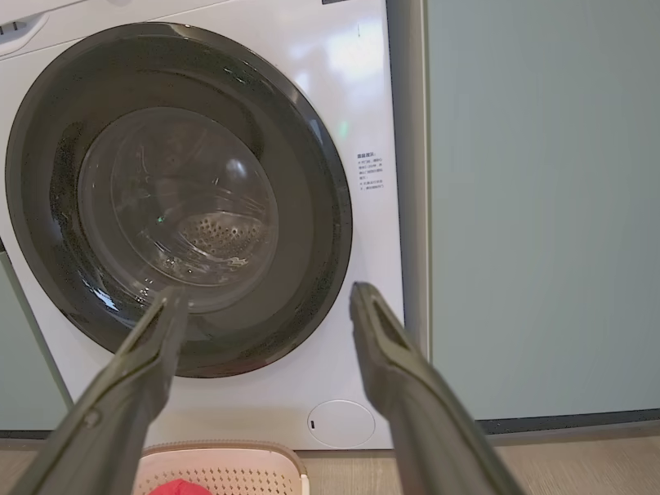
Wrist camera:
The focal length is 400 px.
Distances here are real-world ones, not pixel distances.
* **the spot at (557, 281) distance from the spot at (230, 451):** 51.3 cm.
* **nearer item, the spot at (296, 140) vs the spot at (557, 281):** The spot at (296, 140).
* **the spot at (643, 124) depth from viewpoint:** 50.8 cm.
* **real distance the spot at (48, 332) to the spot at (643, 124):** 88.5 cm.
